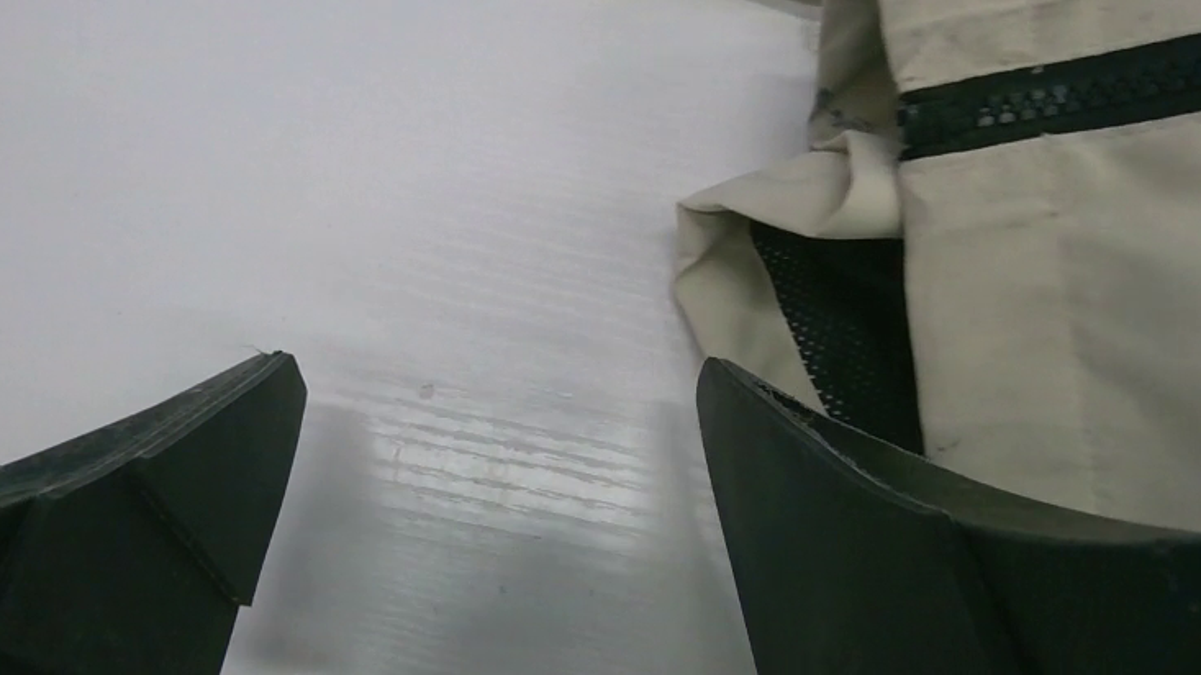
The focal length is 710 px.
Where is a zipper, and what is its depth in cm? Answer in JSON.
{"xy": [1044, 94], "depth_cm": 12.7}
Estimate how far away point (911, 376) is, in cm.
16.6
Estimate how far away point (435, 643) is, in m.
0.157
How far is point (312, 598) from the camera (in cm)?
16.0
